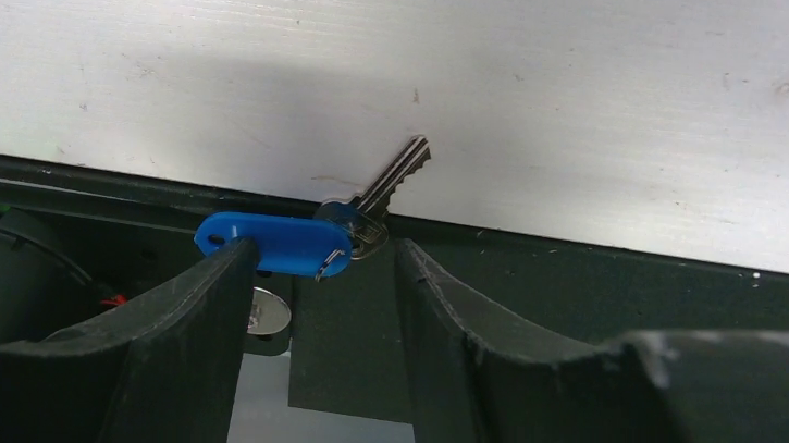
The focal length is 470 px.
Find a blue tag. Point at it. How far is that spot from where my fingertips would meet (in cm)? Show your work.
Where the fingertips would meet: at (322, 241), depth ≈ 14.9 cm
Blue tag: at (305, 244), depth ≈ 14.4 cm
Ahead = object depth − fingertip depth = 14.4 − 14.9 = -0.5 cm
Right of the fingertips ≈ -0.5 cm
Down from the fingertips ≈ 0.0 cm
Straight-line distance = √(ahead² + right² + down²) = √((-0.5)² + (-0.5)² + 0.0²) = 0.7 cm
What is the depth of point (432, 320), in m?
0.081
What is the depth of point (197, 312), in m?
0.088
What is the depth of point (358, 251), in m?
0.159
